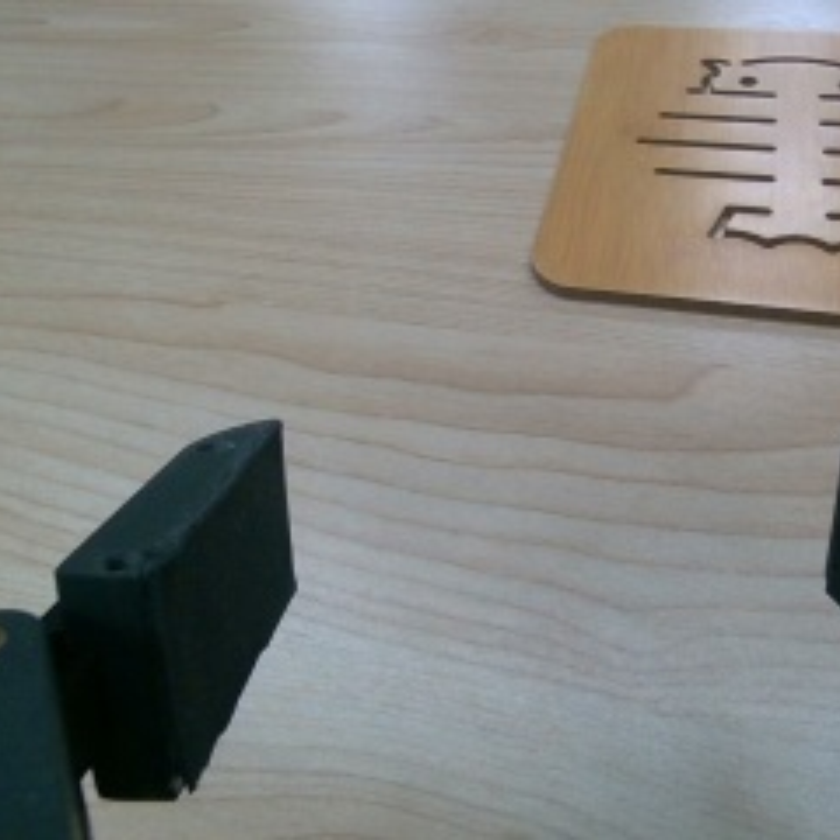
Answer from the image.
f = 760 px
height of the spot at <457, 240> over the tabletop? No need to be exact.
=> About 0.00 meters.
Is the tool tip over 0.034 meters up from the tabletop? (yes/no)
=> Yes.
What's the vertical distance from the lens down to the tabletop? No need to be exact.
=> About 0.14 meters.
